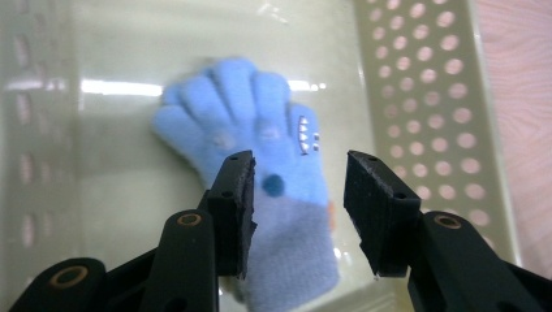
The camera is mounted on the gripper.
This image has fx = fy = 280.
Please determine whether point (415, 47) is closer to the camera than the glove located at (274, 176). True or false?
False
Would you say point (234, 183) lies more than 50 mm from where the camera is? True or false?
True
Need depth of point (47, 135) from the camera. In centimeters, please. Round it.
12 cm
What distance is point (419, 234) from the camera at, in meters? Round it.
0.07 m
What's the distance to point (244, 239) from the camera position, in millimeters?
79 mm
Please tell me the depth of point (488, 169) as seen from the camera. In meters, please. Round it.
0.16 m
